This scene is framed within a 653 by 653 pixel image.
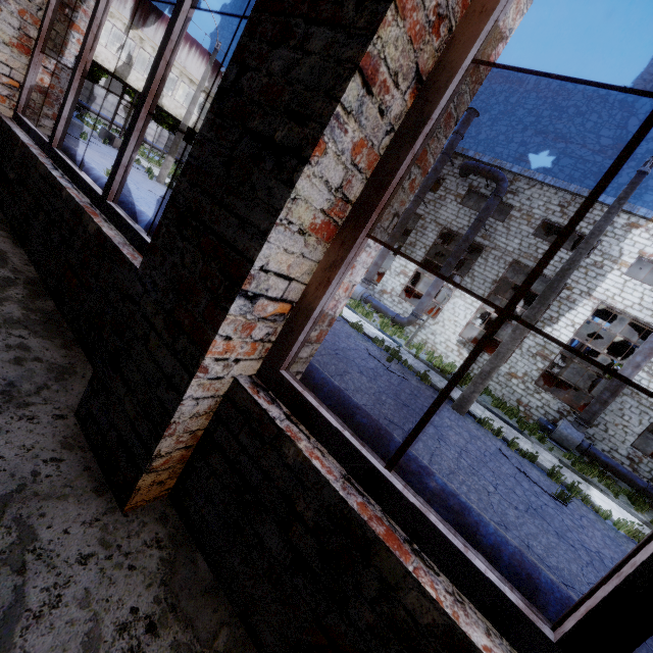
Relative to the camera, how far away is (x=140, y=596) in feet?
3.75

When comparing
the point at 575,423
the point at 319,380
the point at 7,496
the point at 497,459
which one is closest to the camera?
the point at 7,496

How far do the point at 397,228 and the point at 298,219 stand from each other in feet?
67.8

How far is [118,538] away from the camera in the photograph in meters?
1.26

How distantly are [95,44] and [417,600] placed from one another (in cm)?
425

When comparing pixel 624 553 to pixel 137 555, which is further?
pixel 624 553

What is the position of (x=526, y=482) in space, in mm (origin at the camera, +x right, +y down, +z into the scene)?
(5167, 4010, 8414)

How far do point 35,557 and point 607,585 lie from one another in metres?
1.70

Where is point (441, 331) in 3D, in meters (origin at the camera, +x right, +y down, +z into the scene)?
(6.95, 0.28, 19.77)

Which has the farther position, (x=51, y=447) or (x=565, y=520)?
(x=565, y=520)

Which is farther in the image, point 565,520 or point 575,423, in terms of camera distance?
point 575,423

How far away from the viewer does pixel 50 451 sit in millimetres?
1408

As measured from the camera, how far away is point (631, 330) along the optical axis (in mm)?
29109

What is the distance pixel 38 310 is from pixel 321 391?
94.3 inches

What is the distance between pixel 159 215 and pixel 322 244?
537 inches

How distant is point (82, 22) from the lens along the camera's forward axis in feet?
11.6

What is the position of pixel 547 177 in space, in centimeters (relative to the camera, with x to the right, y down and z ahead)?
(1179, -798, 1742)

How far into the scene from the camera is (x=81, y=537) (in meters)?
1.20

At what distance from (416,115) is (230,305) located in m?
0.95

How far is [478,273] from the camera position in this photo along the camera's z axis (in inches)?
747

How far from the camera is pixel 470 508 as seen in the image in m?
2.79

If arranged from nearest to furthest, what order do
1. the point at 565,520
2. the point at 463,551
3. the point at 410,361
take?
the point at 463,551
the point at 565,520
the point at 410,361

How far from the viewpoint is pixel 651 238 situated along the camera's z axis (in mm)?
15273
